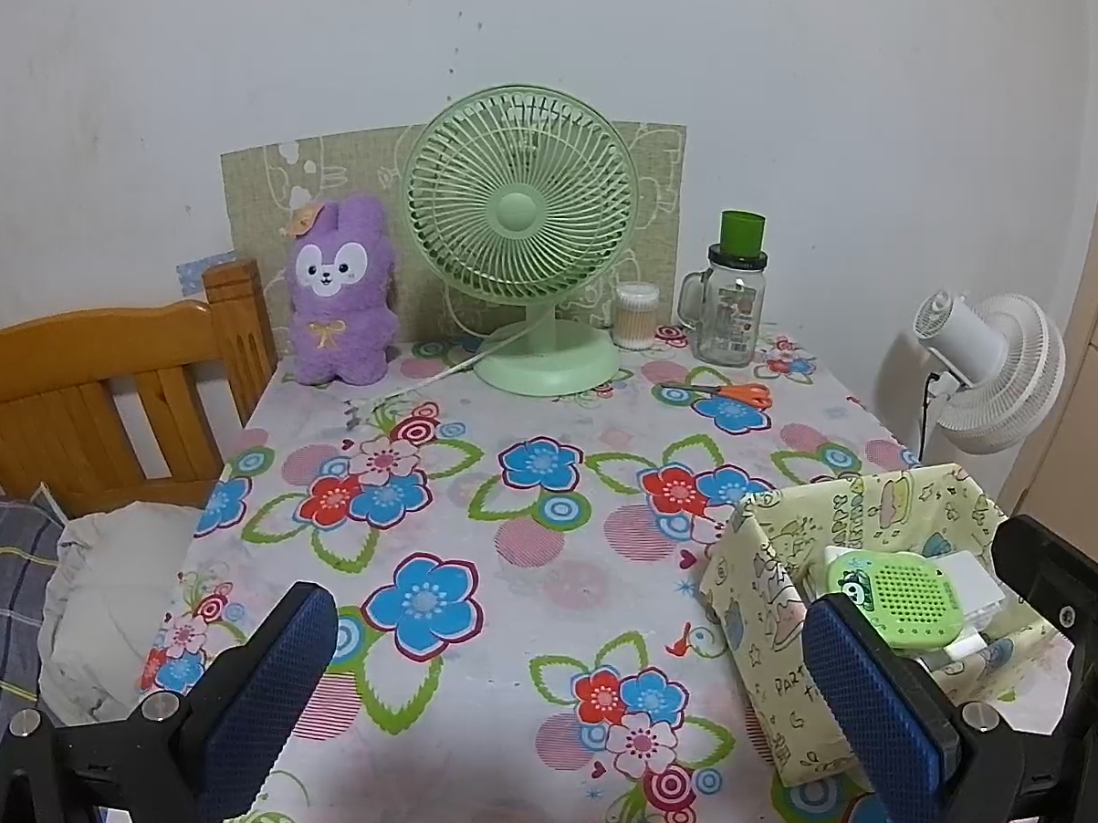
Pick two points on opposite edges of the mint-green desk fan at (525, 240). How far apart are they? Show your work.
Physical size ~ 20.2 cm
Endpoints: (415, 240), (627, 240)
Size in the image = 627 - 415 = 212 px
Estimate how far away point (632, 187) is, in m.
0.481
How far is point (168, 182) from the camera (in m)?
0.542
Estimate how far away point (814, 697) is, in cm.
22.5
